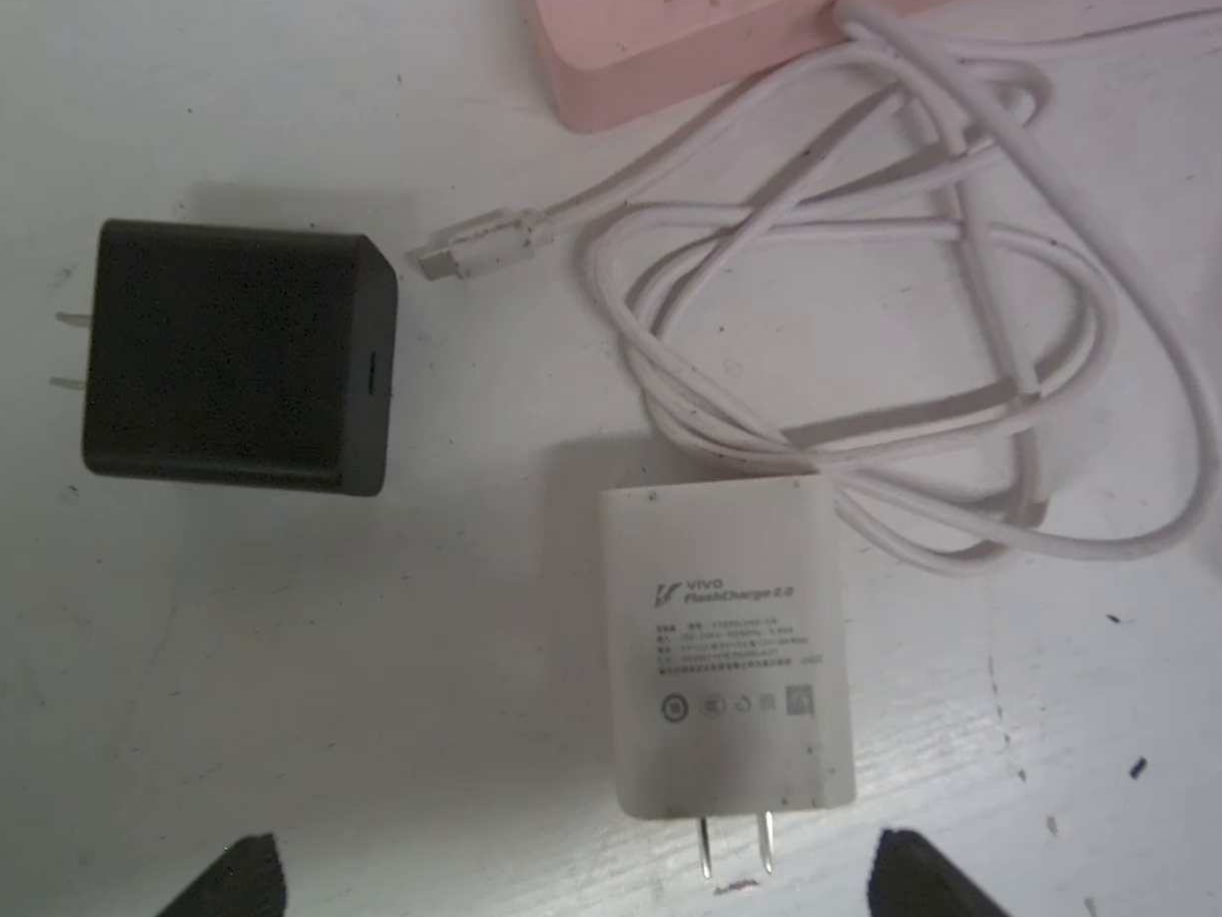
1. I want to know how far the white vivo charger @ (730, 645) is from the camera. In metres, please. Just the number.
0.129
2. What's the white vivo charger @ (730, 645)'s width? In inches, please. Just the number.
1.8
